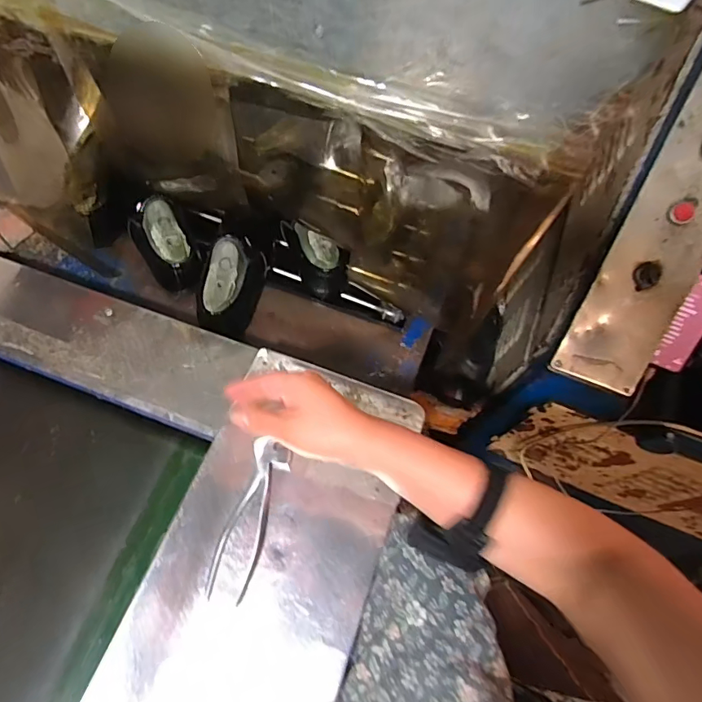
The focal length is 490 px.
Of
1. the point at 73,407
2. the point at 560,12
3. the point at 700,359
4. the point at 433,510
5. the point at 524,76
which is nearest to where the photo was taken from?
the point at 560,12

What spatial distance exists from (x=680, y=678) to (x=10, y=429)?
2.186 ft

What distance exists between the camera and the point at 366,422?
16.39 inches

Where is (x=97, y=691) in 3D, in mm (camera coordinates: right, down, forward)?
(-237, 318, 421)

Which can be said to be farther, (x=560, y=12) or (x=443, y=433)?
(x=443, y=433)

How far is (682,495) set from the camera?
0.966 metres

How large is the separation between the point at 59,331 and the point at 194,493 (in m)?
0.295

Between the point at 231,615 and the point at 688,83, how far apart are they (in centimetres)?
89.8

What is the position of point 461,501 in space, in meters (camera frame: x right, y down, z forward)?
(0.089, 0.124, 0.403)

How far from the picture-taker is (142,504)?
53.0 centimetres

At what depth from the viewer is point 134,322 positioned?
0.631m

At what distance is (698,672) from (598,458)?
2.513 feet

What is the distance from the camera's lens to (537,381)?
0.844 meters

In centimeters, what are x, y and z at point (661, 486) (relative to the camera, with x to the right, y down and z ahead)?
(58.7, 26.2, 97.7)

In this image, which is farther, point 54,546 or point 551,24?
point 54,546

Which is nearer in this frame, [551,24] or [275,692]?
[551,24]

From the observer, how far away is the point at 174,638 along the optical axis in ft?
1.509

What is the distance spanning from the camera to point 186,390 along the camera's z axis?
23.10 inches

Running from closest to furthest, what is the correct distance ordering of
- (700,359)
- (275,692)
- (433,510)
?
(433,510)
(275,692)
(700,359)

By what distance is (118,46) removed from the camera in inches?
17.25

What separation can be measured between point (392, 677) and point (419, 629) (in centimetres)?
4.7

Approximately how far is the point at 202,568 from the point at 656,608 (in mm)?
396

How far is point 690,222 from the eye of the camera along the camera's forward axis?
74.5 centimetres
